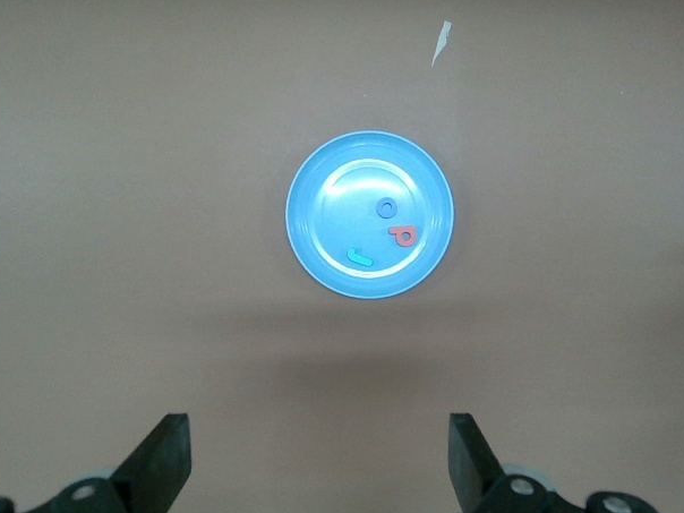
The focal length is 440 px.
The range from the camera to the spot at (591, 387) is 0.55 m.
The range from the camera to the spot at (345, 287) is 0.54 m.
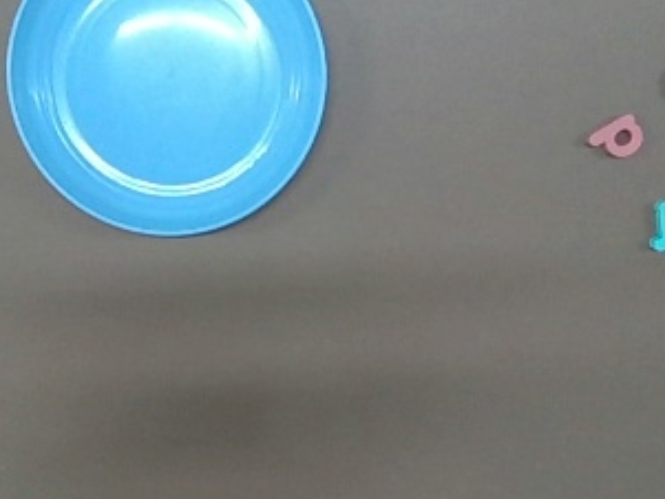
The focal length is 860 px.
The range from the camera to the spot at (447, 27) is 0.55 m.
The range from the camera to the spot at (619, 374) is 0.60 m.
